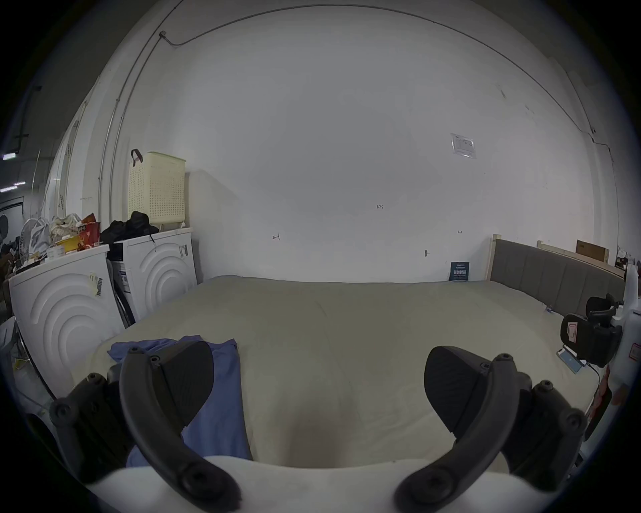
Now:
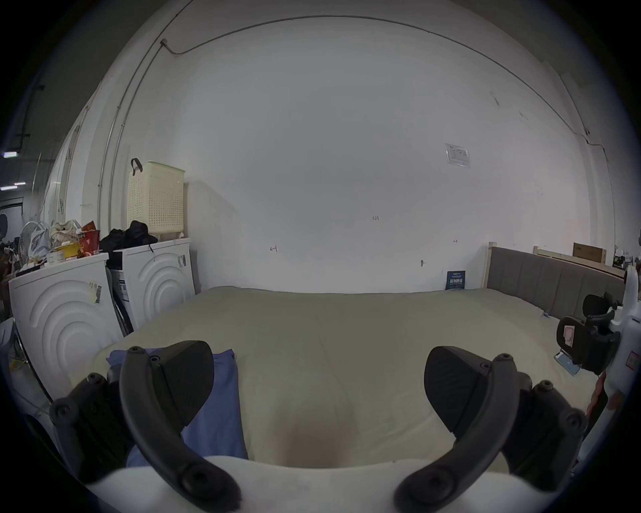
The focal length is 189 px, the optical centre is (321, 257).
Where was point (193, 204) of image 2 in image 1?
[194, 193]
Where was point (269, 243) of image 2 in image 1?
[272, 232]
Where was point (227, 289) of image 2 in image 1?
[229, 278]
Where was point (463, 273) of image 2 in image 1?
[466, 264]
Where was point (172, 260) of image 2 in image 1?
[173, 250]
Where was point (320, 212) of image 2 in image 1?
[323, 200]
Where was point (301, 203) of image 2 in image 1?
[304, 191]
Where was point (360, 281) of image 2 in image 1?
[363, 271]
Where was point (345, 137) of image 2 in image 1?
[348, 124]
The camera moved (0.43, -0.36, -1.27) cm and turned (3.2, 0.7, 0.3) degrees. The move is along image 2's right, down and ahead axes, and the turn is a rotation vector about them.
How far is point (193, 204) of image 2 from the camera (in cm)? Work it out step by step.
Match in image 1: (194, 193)
Lens distortion: too large to triangulate
Depth ≈ 117.7 cm
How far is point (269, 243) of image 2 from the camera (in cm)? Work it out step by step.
Match in image 1: (272, 232)
Lens distortion: small
With the camera's turn undone = (272, 232) rotated by (-3.2, -0.7, -0.3) degrees = (270, 243)
Parallax in x = 270 - 269 = 1 px, too small to triangulate
Depth ≈ 119.1 cm
